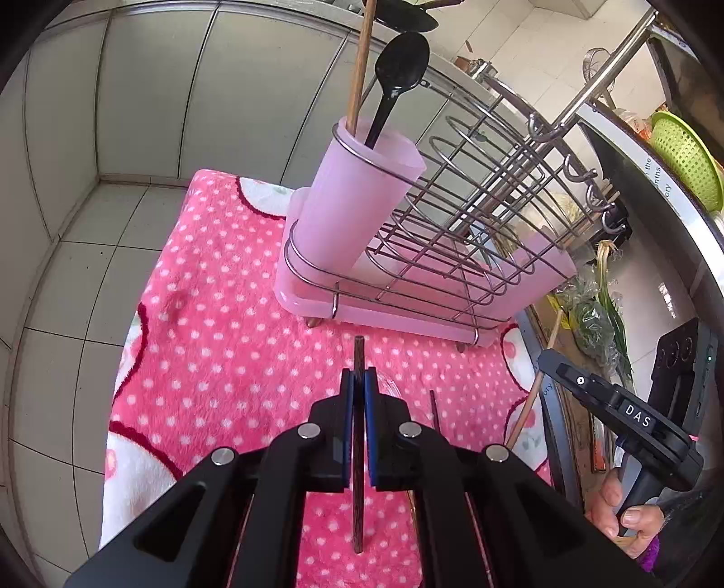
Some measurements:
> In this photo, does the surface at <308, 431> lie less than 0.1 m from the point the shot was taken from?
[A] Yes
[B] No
A
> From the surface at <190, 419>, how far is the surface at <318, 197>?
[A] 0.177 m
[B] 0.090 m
A
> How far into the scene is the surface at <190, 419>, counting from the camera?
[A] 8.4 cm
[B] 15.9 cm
B
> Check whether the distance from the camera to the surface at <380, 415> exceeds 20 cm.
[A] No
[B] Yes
A
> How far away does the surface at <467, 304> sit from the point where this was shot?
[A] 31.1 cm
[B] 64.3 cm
A
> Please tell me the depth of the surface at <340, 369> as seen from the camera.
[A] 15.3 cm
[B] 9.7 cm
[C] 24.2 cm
C
